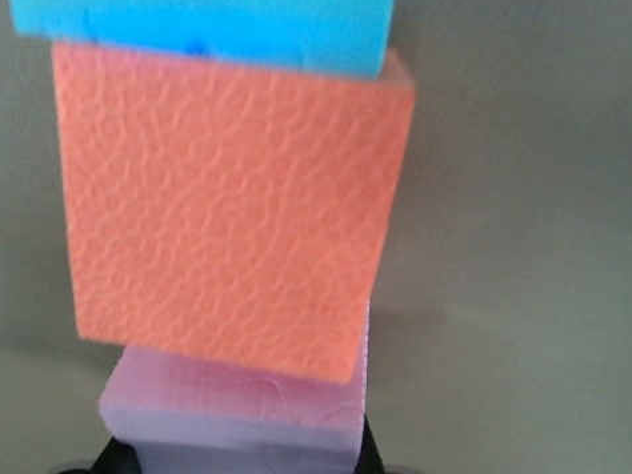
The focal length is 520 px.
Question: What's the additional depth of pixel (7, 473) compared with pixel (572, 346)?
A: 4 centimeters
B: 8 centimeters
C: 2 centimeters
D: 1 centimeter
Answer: B

